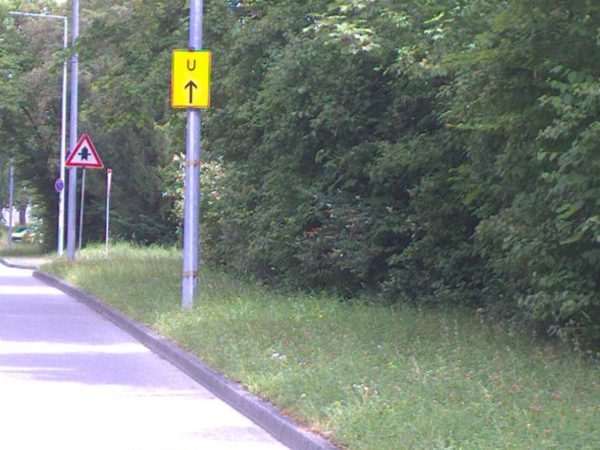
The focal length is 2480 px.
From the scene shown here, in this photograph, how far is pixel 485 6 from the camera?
69.3ft

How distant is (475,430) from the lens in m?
12.3

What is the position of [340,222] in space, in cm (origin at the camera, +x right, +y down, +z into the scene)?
(45, -3, 2732)

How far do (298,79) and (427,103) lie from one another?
1.44 metres

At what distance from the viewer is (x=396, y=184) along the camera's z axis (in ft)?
87.5

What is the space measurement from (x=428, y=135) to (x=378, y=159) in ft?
2.11

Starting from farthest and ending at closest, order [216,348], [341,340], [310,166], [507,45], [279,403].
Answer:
1. [310,166]
2. [216,348]
3. [341,340]
4. [507,45]
5. [279,403]

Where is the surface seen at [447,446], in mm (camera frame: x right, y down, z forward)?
(744, 1109, 12568)

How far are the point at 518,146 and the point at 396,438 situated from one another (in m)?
8.43

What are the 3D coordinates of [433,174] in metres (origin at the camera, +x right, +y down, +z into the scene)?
(1.40, -0.53, 26.14)

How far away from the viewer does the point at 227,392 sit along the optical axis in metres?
19.3

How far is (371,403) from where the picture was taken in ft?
49.0

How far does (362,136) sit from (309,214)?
1.25m

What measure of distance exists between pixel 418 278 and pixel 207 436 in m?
10.9

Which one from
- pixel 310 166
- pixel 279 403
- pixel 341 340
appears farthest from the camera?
pixel 310 166

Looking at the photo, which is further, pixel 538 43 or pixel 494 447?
pixel 538 43

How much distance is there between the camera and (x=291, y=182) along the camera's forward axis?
2766 cm

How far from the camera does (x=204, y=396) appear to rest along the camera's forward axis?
1902 cm

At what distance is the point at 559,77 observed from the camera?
18.6m

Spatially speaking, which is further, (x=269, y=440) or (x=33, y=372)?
(x=33, y=372)

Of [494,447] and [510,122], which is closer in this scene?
[494,447]

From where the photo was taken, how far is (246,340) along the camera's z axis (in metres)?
21.6

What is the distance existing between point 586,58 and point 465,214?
731 centimetres
